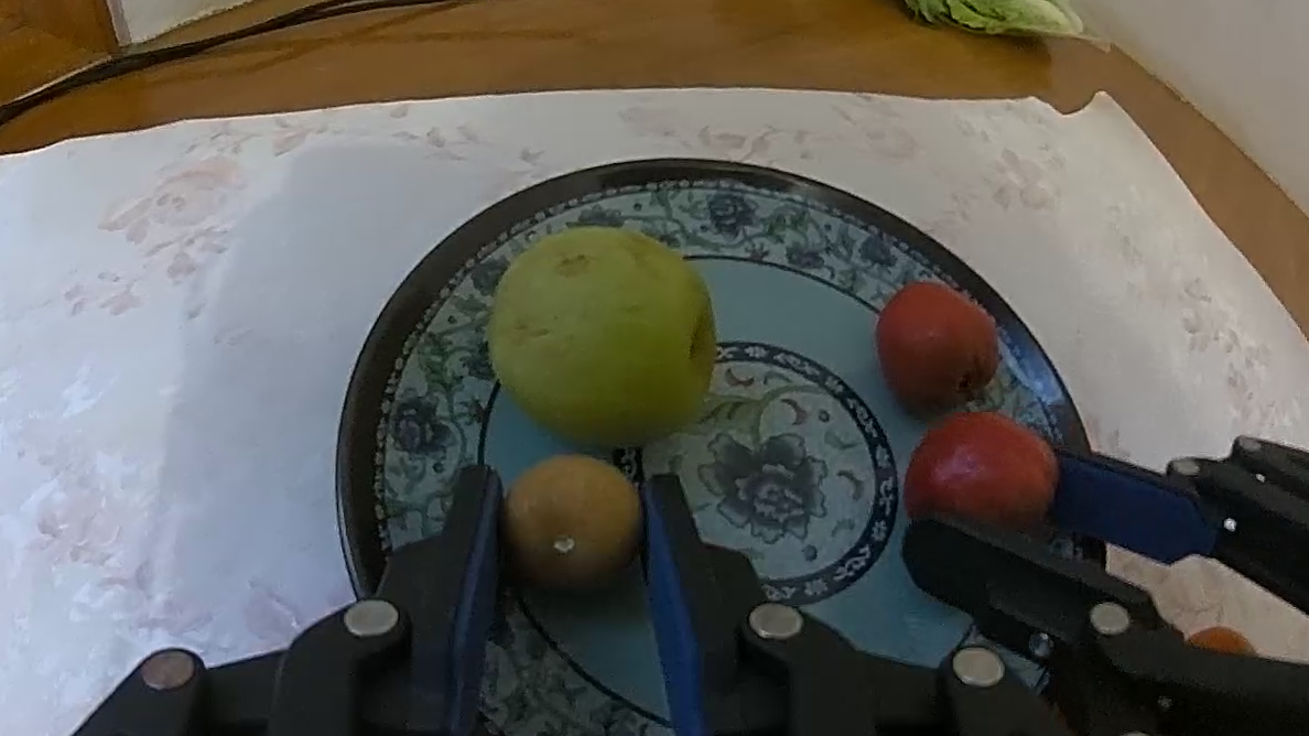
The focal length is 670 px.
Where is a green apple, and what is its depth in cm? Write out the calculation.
Location: (601, 328)
Opposite edges: (490, 317), (714, 355)
Span in the image = √((714 − 490)² + (355 − 317)²) = 227 px
Actual span ≈ 4.3 cm
Depth = focal length × actual span / span in the image = 670 × 4.3 / 227 = 12.7 cm
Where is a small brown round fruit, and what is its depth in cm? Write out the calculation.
Location: (570, 522)
Opposite edges: (571, 455), (571, 588)
Span in the image = 588 − 455 = 133 px
Actual span ≈ 2.3 cm
Depth = focal length × actual span / span in the image = 670 × 2.3 / 133 = 11.6 cm
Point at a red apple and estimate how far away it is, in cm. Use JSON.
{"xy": [986, 468], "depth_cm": 11.2}
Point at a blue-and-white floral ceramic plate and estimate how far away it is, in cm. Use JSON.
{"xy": [790, 463], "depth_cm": 14.3}
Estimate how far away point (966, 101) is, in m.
0.289
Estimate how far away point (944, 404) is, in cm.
14.4
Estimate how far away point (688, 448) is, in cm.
14.3
